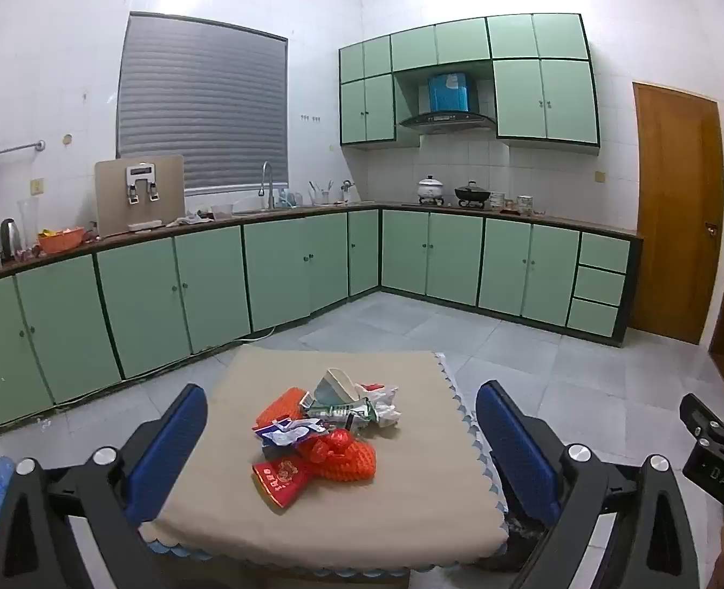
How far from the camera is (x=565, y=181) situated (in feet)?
7.29

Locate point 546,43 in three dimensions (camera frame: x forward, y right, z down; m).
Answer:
(1.595, 1.378, -1.793)

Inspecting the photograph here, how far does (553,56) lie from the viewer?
1606 millimetres

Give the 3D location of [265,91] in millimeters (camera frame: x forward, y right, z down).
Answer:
(2213, -758, -1633)

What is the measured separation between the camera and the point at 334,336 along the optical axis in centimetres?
214.7

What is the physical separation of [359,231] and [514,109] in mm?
1573

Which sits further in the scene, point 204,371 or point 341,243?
point 341,243

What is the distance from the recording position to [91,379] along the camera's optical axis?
121.2cm

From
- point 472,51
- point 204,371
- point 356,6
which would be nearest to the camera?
point 204,371

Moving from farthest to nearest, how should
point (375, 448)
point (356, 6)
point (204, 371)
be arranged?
1. point (356, 6)
2. point (204, 371)
3. point (375, 448)

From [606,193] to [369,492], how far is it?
274.5cm

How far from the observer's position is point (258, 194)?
7.798 feet

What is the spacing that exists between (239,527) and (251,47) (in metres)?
2.90

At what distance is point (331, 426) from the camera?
1.898 feet

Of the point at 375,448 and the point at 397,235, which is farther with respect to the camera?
the point at 397,235

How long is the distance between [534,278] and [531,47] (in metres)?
1.74

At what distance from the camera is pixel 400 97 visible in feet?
8.44

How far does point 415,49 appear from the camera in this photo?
2224 mm

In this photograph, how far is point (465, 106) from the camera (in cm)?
229.5

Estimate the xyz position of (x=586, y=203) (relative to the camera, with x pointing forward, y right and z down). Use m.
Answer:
(2.156, 1.835, -0.718)

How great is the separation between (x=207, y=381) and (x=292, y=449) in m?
1.29

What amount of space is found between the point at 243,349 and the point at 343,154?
8.779ft

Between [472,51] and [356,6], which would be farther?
[356,6]
